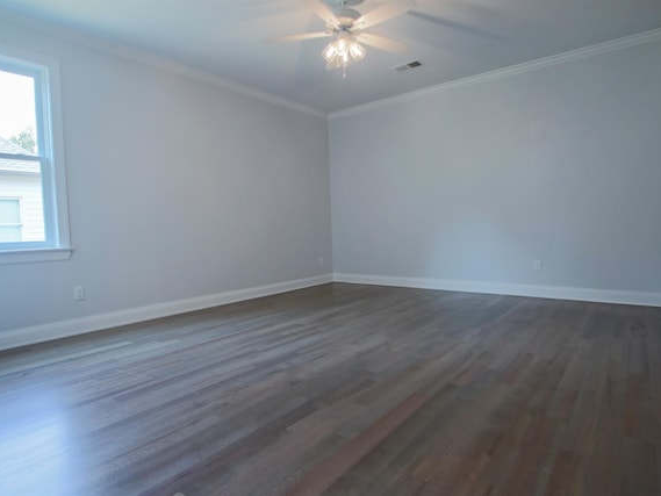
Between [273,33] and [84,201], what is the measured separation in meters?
2.38

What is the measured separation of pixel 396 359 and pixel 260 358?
0.98 metres

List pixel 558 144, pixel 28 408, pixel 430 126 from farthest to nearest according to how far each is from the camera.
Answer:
pixel 430 126
pixel 558 144
pixel 28 408

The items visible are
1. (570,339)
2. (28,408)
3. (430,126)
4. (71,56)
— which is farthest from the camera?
(430,126)

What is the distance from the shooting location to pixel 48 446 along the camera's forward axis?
1669mm

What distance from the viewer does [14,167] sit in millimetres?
3197

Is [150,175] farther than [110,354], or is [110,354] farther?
[150,175]

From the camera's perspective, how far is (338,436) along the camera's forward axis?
5.34 ft

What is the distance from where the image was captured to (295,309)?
4.25 meters

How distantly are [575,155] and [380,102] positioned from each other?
2765mm

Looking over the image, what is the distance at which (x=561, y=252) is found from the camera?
13.9 feet

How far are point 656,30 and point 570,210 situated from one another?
190 cm

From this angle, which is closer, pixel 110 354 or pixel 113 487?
pixel 113 487

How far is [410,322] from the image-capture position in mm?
3495

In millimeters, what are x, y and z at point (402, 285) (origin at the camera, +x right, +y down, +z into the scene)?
(1106, 567, 5570)

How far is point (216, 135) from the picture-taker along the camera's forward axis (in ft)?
15.1

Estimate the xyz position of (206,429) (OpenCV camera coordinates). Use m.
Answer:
(-0.58, 0.85, 1.75)

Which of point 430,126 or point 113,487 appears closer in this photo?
point 113,487

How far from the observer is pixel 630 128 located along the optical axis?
12.5 feet

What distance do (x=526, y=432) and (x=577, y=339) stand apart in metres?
1.64

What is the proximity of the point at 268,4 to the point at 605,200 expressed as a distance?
3.95 m

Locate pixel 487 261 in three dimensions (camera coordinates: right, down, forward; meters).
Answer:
(2.07, 0.18, 4.78)

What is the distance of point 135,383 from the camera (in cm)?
232
